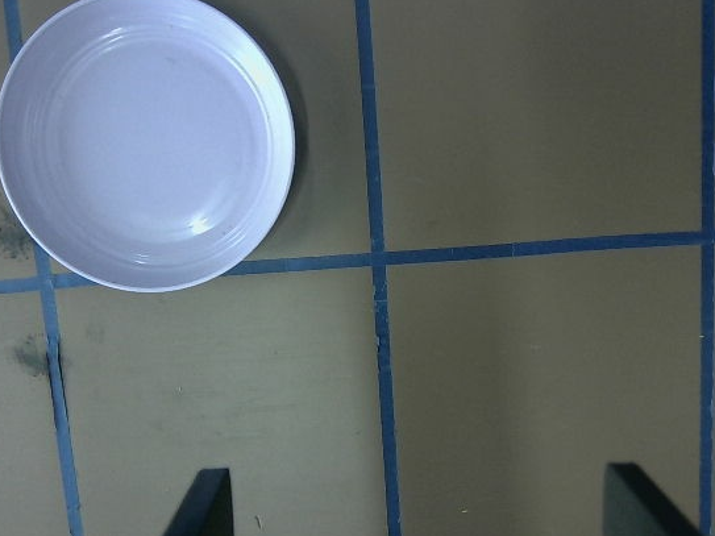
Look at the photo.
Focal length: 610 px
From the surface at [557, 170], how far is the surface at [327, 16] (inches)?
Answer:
Roughly 7.6 in in a straight line.
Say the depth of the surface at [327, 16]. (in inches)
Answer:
Looks like 16.3 in.
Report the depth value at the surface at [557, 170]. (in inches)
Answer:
Maybe 16.9 in.
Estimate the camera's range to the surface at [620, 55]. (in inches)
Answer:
Depth: 16.4 in.
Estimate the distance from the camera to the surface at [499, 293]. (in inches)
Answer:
Estimated at 17.3 in.
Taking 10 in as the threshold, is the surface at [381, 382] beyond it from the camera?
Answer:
yes
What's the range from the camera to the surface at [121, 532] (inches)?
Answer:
Close to 18.4 in.
